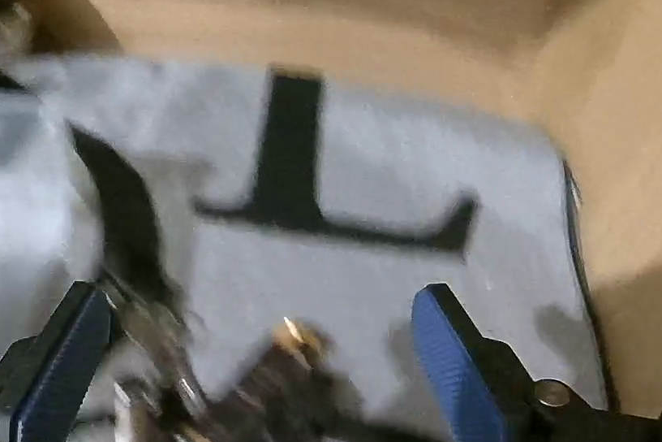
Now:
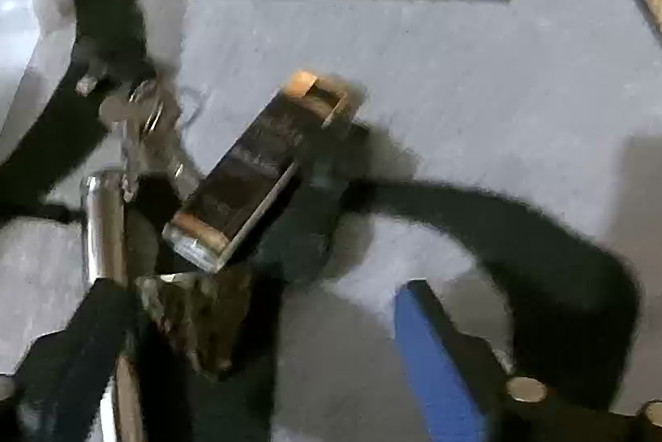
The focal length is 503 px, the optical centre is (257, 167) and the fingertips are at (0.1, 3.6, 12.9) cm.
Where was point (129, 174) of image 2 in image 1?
[151, 391]
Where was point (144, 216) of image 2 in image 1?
[162, 429]
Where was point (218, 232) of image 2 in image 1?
out of view
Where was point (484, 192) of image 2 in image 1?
[417, 435]
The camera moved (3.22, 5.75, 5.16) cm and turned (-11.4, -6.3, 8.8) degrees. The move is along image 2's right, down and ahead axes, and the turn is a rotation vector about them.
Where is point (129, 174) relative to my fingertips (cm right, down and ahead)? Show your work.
Same point in image 1: (151, 391)
Lens distortion: too large to triangulate
Depth ≈ 17.1 cm
Right of the camera ≈ -4.5 cm
Down from the camera ≈ 0.3 cm
Offset = (right, down, depth) − fingertips = (-4.5, 0.3, 17.1) − (0.1, 3.6, 12.9) = (-4.6, -3.3, 4.2) cm
Would closing now pinch that exact spot? no
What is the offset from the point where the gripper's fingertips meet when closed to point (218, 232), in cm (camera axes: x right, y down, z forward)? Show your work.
Same point in image 1: out of view, so can't triangulate
Depth ≈ 15.0 cm
Right of the camera = (x − centre x) × depth ÷ focal length = (218 − 257) × 15.0 ÷ 503 = -1.2 cm
Down from the camera = (y − centre y) × depth ÷ focal length = (232 − 167) × 15.0 ÷ 503 = 1.9 cm
Offset = (right, down, depth) − fingertips = (-1.2, 1.9, 15.0) − (0.1, 3.6, 12.9) = (-1.3, -1.7, 2.1) cm
Would closing now pinch that exact spot? no
